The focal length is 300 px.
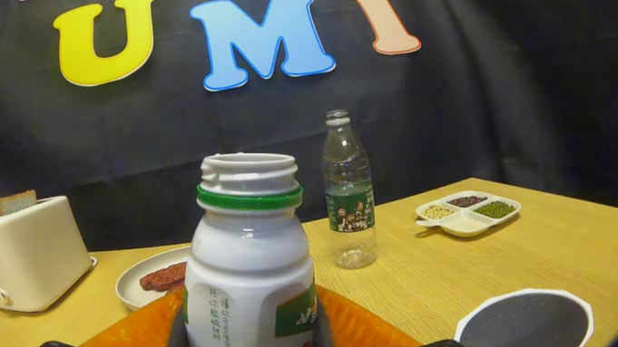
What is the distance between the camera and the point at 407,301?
0.267 metres

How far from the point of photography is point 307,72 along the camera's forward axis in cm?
70.3

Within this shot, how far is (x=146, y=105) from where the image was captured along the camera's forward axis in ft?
1.924

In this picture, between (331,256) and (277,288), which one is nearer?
(277,288)

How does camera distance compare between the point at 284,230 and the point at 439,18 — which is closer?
the point at 284,230

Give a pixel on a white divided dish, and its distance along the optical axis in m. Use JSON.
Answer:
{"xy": [468, 212], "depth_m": 0.439}

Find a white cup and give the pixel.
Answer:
(524, 335)

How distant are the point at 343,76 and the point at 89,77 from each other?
64.4 centimetres

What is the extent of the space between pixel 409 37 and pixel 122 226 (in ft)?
3.219

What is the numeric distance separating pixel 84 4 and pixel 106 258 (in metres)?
0.780

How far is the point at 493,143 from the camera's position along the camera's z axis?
80.8cm

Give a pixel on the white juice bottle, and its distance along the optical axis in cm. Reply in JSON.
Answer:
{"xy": [248, 286], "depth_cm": 9.0}

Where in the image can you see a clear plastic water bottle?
(348, 191)

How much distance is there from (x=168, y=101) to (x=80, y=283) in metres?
0.481

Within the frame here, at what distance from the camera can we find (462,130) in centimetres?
82.9

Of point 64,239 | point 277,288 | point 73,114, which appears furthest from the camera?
point 73,114

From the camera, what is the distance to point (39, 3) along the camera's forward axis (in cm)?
45.8

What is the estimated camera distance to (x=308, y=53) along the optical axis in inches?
27.72

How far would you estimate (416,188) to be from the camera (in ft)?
2.611

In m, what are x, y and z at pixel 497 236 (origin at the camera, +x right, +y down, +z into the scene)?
(0.268, 0.099, 0.346)

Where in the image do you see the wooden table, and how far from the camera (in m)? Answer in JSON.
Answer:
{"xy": [438, 277], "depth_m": 0.295}

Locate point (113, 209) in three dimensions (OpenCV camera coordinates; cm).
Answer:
(-43.5, 9.7, 56.4)

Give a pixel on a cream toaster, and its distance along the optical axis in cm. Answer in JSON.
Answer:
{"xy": [27, 252], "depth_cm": 22.8}
